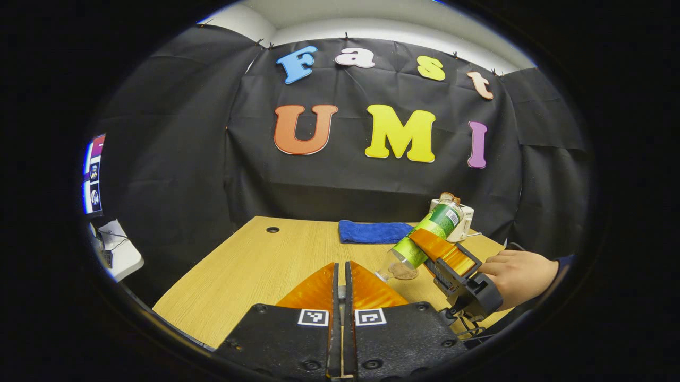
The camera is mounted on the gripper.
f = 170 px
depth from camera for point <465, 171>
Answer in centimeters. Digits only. 68.0
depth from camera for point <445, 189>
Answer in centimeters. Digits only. 70.9
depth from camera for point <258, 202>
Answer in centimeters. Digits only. 78.6
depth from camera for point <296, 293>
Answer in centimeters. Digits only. 8.1
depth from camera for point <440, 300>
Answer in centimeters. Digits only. 25.5
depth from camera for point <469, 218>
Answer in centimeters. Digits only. 50.2
